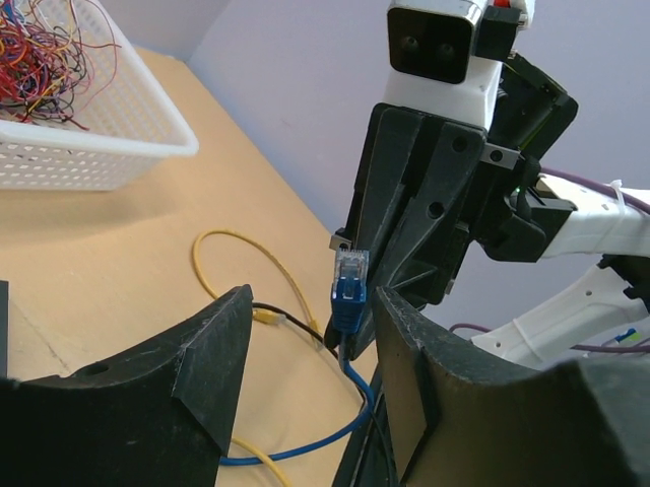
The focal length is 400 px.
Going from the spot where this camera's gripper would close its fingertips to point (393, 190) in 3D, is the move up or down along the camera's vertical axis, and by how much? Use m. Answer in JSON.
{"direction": "up", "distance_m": 0.046}

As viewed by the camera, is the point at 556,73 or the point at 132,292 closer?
the point at 132,292

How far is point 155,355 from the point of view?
8.2 cm

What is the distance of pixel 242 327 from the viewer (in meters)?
0.127

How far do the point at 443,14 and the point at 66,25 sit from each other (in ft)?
1.543

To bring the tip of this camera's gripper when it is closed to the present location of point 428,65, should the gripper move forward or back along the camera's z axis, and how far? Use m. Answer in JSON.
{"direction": "forward", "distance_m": 0.047}

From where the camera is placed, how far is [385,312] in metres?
0.112

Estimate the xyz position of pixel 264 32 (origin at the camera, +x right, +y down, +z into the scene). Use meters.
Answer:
(-0.129, -0.441, 0.803)

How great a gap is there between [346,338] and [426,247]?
0.075 meters

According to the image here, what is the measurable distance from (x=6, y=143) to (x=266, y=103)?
619 millimetres

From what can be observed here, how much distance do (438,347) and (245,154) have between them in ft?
2.433

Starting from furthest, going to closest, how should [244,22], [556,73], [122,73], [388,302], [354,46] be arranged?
[244,22], [354,46], [556,73], [122,73], [388,302]

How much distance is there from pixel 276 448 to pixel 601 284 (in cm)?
39.9

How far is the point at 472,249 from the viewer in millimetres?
800

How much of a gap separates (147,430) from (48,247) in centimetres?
34.6

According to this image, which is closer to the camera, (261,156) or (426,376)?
(426,376)

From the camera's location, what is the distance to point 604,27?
0.629 meters

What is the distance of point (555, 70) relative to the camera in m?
0.661

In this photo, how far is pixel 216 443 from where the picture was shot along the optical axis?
0.321 ft

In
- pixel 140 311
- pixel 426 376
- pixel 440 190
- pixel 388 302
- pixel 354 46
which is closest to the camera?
pixel 426 376

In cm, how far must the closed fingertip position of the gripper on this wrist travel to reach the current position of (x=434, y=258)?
9.5

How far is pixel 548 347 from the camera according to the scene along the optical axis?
1.547ft

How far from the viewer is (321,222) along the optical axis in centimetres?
86.3

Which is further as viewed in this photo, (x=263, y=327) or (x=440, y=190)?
(x=263, y=327)

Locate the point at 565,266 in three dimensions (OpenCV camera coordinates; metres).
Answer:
(0.456, 0.033, 0.757)

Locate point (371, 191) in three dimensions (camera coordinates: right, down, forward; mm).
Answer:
(22, -29, 201)

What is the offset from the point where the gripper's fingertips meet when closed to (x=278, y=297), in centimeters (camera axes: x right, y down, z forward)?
(-6.1, 5.0, 39.6)
